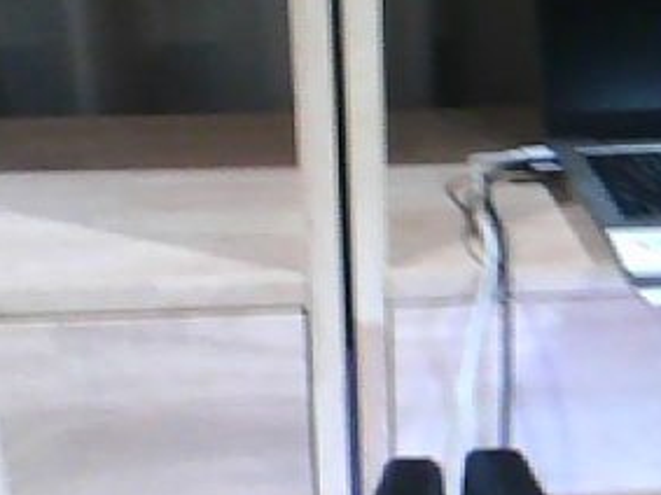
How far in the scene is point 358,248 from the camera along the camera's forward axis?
2.059 ft

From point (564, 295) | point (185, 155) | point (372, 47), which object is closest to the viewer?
point (372, 47)

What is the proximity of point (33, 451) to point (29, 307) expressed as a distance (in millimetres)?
88

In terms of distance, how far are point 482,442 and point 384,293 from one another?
0.369 feet

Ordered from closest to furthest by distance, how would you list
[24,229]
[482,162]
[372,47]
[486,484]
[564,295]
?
[486,484], [372,47], [564,295], [24,229], [482,162]

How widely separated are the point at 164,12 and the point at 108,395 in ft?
1.339

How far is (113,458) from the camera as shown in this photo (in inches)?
26.42

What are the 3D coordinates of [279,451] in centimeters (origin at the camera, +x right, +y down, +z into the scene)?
(-2.9, 11.8, 67.2)

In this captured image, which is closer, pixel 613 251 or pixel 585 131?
pixel 613 251

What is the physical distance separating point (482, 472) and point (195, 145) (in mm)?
746

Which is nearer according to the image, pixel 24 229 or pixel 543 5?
pixel 24 229

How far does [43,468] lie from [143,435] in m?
0.059

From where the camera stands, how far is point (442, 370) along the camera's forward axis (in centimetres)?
65.6

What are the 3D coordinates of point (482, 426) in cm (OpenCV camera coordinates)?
(8.8, 10.5, 66.8)

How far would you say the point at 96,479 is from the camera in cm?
67.6

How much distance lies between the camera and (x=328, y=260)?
0.624 meters

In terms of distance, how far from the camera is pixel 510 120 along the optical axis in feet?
2.912

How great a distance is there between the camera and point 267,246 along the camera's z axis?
667mm

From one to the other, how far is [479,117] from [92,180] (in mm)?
300

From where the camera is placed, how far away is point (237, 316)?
0.639m

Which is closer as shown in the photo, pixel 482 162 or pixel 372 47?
pixel 372 47

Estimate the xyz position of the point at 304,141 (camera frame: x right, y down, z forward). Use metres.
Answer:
(-0.013, -0.055, 0.602)

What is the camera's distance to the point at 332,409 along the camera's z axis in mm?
655
